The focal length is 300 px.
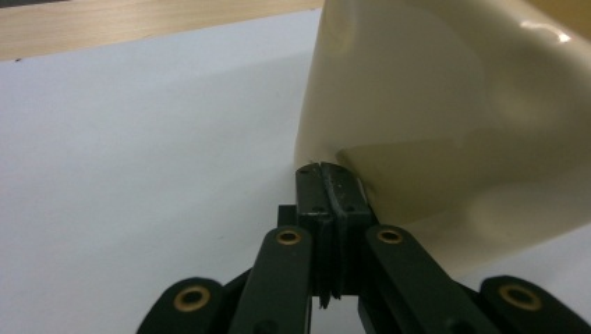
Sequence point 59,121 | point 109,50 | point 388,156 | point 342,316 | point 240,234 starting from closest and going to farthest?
1. point 388,156
2. point 342,316
3. point 240,234
4. point 59,121
5. point 109,50

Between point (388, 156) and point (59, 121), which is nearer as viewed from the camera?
point (388, 156)

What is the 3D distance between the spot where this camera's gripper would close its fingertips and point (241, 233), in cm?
4.7

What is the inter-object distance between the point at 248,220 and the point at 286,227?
7.0 centimetres

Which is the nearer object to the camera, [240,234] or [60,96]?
[240,234]

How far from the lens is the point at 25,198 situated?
0.13 m

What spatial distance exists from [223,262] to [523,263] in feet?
0.47

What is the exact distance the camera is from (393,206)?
0.334 ft

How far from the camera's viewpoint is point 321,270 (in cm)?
8.0

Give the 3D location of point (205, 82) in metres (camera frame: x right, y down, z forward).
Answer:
(-0.056, -0.053, 0.187)

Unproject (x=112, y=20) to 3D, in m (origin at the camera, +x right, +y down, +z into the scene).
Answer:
(-0.147, -0.119, 0.241)

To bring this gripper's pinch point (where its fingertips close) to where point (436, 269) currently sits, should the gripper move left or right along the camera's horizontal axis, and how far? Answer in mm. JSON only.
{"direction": "right", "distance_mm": 19}

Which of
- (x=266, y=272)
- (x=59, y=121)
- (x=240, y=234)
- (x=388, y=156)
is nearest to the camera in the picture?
(x=266, y=272)

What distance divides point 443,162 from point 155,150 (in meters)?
0.14

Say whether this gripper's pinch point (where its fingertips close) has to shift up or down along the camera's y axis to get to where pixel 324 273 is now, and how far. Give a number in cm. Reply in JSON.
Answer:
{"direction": "down", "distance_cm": 2.1}

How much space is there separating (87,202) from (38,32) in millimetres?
173

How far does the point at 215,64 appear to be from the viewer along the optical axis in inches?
7.77

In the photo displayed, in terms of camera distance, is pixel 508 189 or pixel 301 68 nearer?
pixel 508 189

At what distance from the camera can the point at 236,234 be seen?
13.7cm

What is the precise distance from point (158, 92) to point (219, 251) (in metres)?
0.10

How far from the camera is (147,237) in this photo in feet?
0.43

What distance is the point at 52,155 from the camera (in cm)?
14.7

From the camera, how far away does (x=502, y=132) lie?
0.214 ft

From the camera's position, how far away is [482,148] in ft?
0.23

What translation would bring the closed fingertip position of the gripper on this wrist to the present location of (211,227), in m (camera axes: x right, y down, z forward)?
(-0.048, 0.020, 0.024)

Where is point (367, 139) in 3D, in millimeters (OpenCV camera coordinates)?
(22, -9, 94)

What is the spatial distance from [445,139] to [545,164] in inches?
0.82
